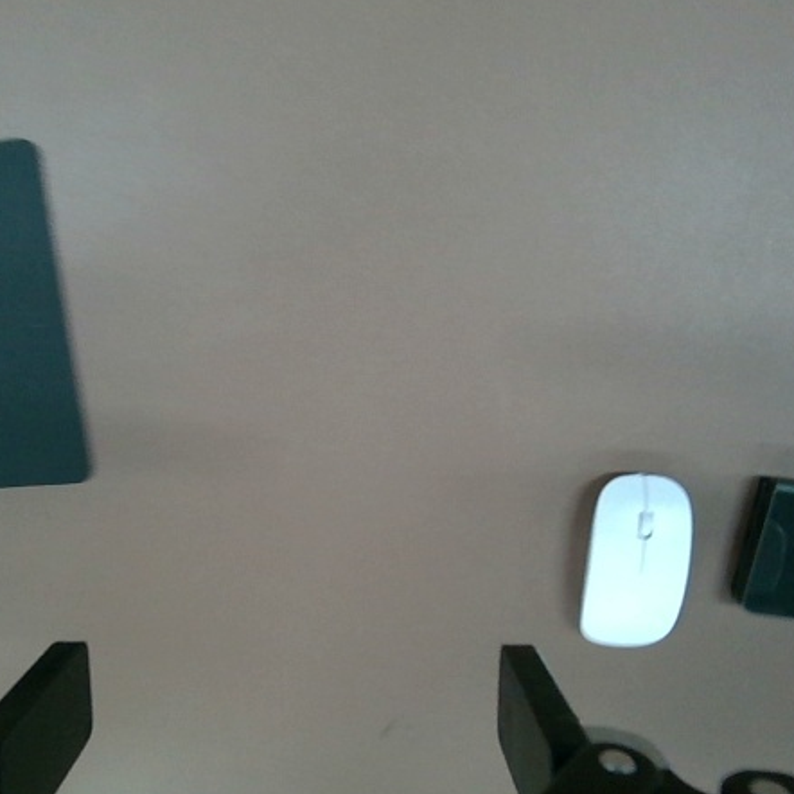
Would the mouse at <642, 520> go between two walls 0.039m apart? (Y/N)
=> N.
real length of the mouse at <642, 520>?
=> Approximately 10.6cm.
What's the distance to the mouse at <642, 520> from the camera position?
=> That's 40.0cm.
